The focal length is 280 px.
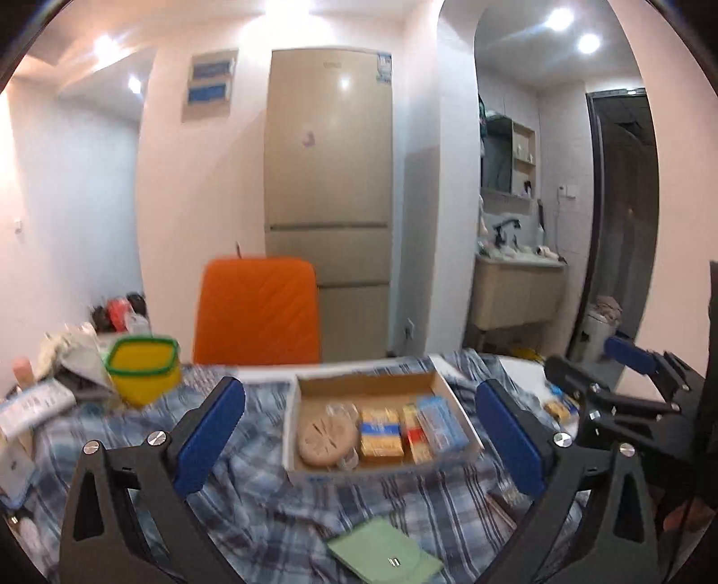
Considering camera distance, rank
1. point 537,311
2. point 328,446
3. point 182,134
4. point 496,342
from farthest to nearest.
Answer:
point 496,342 → point 537,311 → point 182,134 → point 328,446

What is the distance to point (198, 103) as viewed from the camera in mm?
1117

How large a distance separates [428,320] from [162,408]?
1263 millimetres

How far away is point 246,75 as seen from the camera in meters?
1.125

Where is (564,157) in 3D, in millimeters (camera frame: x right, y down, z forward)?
(1569, -1084, 1441)

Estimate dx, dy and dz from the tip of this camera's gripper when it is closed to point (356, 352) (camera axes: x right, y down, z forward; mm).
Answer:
(-5, 210, 1131)

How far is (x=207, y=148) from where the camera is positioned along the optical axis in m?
1.237

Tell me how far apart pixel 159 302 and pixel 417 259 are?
1.622 m

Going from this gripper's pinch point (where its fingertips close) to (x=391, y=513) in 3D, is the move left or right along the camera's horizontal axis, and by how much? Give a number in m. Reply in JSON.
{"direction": "right", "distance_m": 0.037}

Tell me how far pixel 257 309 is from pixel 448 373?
0.491 m

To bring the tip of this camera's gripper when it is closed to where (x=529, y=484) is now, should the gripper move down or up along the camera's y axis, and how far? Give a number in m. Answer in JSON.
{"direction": "down", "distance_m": 0.020}

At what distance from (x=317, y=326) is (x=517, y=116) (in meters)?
2.189

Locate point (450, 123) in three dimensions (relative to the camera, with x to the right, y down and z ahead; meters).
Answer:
(0.446, -0.849, 1.077)

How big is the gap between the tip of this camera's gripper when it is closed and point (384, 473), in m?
0.214

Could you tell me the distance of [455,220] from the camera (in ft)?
4.060

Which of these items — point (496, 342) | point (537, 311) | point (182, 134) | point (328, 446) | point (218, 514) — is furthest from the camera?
point (496, 342)

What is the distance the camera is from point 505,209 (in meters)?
1.740

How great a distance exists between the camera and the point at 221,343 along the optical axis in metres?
0.696

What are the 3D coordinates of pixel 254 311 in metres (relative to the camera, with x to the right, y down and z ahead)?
(-0.272, 0.032, 0.689)

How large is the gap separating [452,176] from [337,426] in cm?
122.2

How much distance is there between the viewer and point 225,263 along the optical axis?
68.8 centimetres

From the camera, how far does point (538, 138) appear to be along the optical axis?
1604 millimetres

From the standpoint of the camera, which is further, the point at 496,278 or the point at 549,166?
the point at 549,166

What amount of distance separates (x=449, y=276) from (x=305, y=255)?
0.716 metres

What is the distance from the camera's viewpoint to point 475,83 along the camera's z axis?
1013mm

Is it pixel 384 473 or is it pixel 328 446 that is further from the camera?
pixel 328 446

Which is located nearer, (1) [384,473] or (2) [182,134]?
(1) [384,473]
